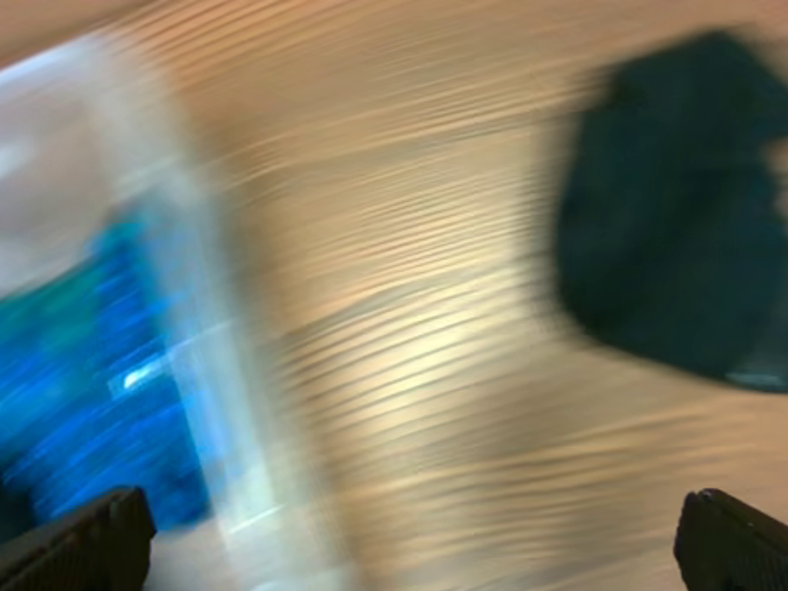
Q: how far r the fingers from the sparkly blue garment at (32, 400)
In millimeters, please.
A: 333
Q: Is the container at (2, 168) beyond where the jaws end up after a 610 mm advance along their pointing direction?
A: No
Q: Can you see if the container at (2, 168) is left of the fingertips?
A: Yes
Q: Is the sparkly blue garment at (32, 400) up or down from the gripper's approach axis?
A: down
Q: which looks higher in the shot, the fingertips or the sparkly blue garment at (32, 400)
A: The sparkly blue garment at (32, 400)
